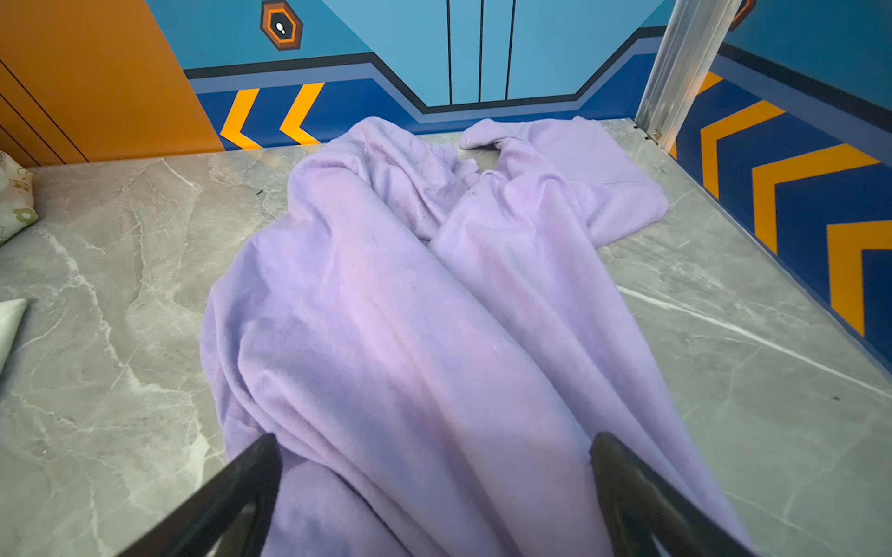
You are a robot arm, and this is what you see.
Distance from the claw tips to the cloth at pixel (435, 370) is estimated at 48 mm.
